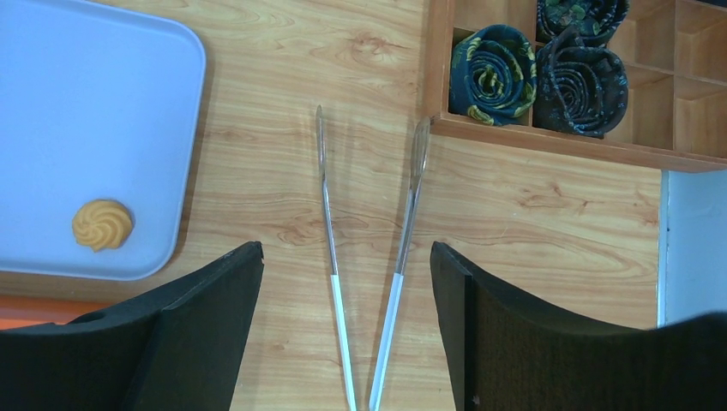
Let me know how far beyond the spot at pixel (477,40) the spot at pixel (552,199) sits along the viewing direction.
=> about 8.1cm
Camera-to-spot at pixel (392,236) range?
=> about 35.3cm
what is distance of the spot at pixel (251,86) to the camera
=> about 33.5cm
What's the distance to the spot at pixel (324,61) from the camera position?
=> about 35.1cm
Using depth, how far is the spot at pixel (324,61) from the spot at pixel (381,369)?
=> about 29.3cm
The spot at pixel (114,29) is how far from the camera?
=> about 31.2cm
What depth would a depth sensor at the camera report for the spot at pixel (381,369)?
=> about 33.5cm
